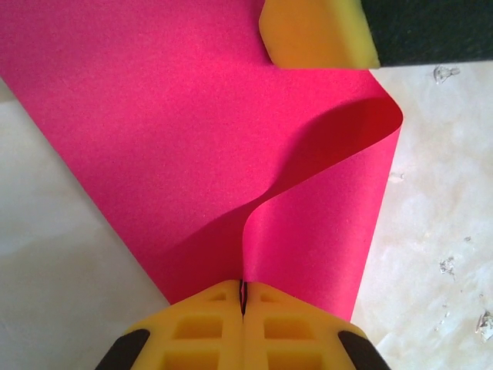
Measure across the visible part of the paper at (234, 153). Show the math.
Actual span ~ 11.0 cm
Endpoints: (46, 136), (389, 167)
Span in the image = sqrt((389 - 46)**2 + (167 - 136)**2) = 344 px
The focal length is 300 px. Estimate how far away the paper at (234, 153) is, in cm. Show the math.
Distance from the camera = focal length * actual span / span in the image = 300 * 11.0 / 344 = 9.6 cm
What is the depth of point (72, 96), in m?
0.076
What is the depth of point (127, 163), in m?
0.082
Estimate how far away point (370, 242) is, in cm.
11.1
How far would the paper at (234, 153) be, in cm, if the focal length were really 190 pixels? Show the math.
Distance from the camera = focal length * actual span / span in the image = 190 * 11.0 / 344 = 6.1 cm
